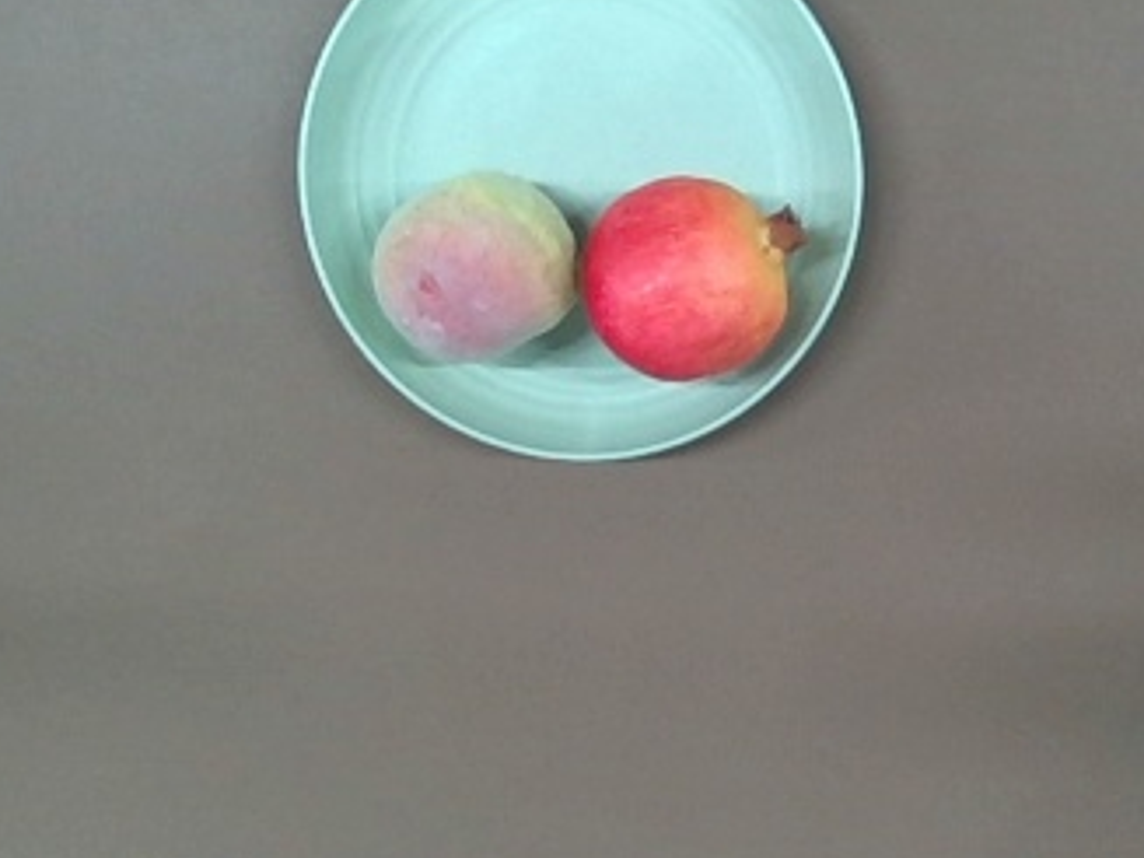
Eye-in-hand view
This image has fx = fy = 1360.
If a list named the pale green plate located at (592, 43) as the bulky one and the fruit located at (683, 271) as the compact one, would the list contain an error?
no
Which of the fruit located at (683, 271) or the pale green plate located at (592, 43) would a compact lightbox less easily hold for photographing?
the pale green plate
